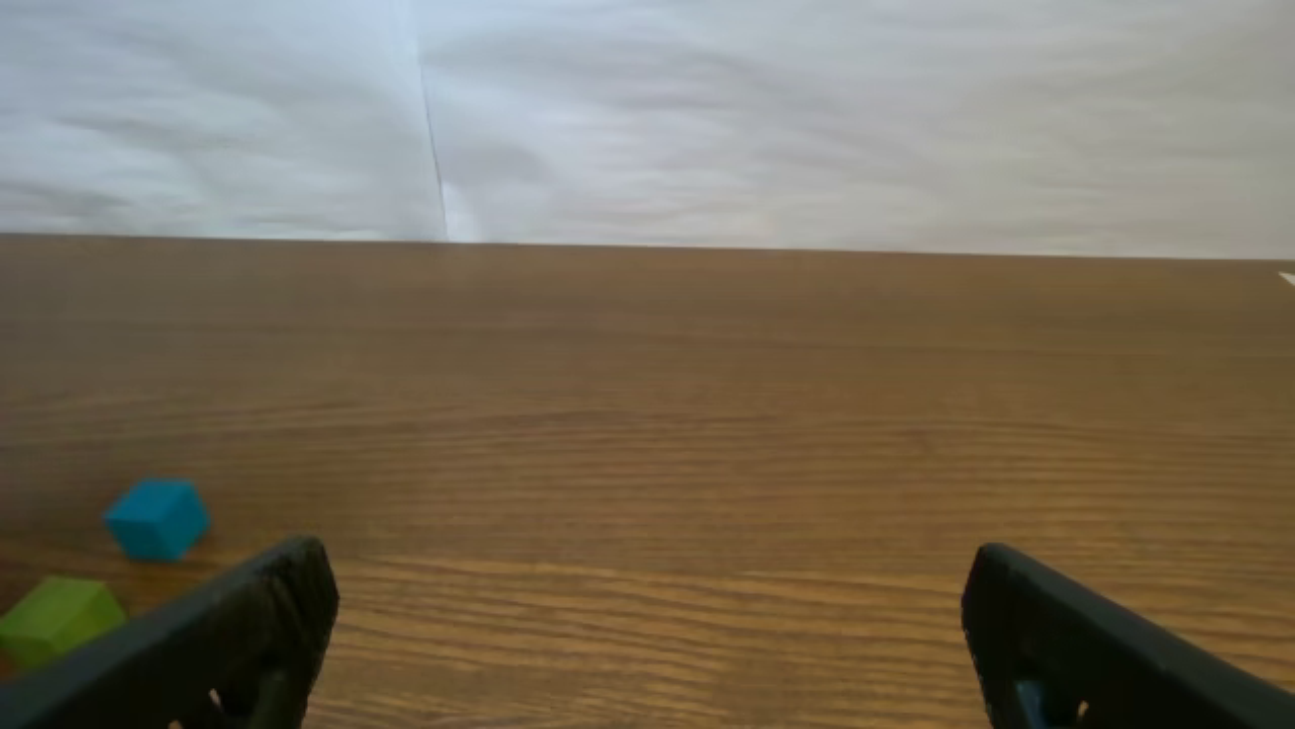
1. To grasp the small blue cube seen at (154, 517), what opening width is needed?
4.1 cm.
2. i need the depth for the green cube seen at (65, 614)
25.8 cm.
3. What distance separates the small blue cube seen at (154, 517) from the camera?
30.7 cm.
